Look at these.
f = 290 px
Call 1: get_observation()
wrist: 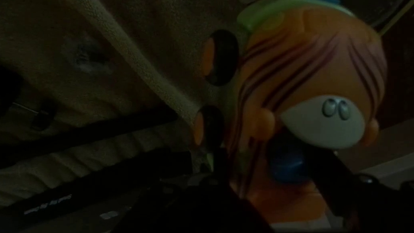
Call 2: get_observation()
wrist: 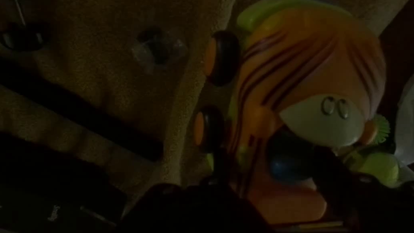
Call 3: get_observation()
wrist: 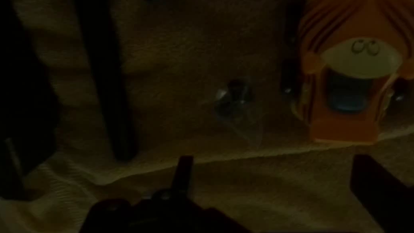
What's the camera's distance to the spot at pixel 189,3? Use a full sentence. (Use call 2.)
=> The image puts the spot at pixel 189,3 at a depth of 27.8 centimetres.
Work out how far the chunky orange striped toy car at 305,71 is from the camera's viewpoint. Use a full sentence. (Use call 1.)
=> Along the camera's viewing axis, the chunky orange striped toy car at 305,71 is 13.1 centimetres out.
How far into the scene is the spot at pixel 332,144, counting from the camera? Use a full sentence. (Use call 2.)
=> Along the camera's viewing axis, the spot at pixel 332,144 is 13.8 centimetres out.
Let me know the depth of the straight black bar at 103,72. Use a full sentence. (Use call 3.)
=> The straight black bar at 103,72 lies at roughly 25.6 centimetres from the camera.
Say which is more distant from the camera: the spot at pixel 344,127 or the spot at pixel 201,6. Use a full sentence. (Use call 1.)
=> Looking at the spot at pixel 344,127 and the spot at pixel 201,6, the one further back is the spot at pixel 201,6.
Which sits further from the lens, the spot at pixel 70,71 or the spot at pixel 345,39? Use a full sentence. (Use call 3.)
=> Of the spot at pixel 345,39 and the spot at pixel 70,71, the more distant from the viewpoint is the spot at pixel 70,71.
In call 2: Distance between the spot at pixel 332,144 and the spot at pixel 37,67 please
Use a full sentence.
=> The spot at pixel 37,67 lies at a distance from the spot at pixel 332,144 of about 29.3 centimetres.
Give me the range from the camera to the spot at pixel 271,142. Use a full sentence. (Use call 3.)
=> Along the camera's viewing axis, the spot at pixel 271,142 is 25.7 centimetres out.
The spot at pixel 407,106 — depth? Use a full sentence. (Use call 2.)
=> From the look of it, the spot at pixel 407,106 is 33.7 centimetres from the camera.
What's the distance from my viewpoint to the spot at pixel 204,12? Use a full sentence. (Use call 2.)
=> Seen from the camera, the spot at pixel 204,12 lies at a depth of 27.6 centimetres.
